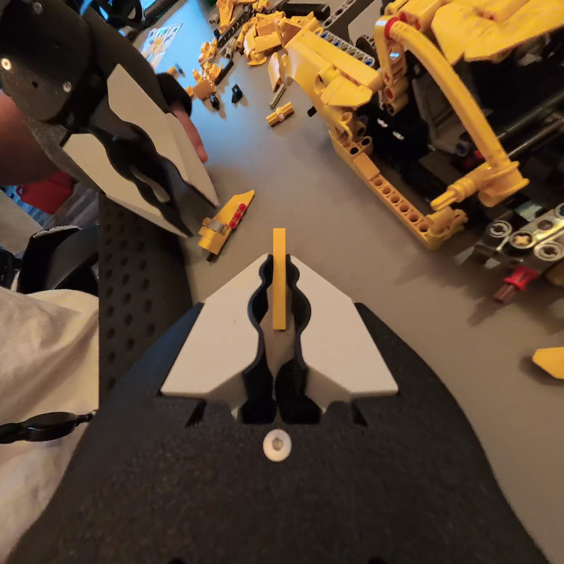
How much farther from the viewer is the surface at (64, 310) than the surface at (305, 234) (centimetres)? A rough figure will do. Say it as you would aloud. Answer: eleven centimetres
Next: the surface at (471, 268) or the surface at (522, 256), which is closer to the camera? Answer: the surface at (522, 256)
what is distance of the surface at (351, 270) to the camera
Give it in centimetres. A rough figure will do. Say it as you would aloud. Answer: fourteen centimetres
Need to know the nearer one: the surface at (460, 250) or the surface at (523, 257). Answer: the surface at (523, 257)
